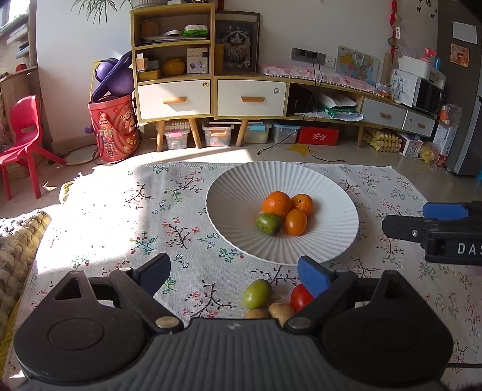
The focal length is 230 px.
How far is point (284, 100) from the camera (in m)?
1.077
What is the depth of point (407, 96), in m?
1.139
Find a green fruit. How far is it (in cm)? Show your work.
Position in the image: (257, 293)
Edges: (245, 307), (269, 283)
Size in the image = √((269 - 245)² + (307 - 283)²) = 34 px
True size ≈ 3.4 cm
Depth = focal length × true size / size in the image = 230 × 3.4 / 34 = 23.0 cm
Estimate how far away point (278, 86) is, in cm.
102.6
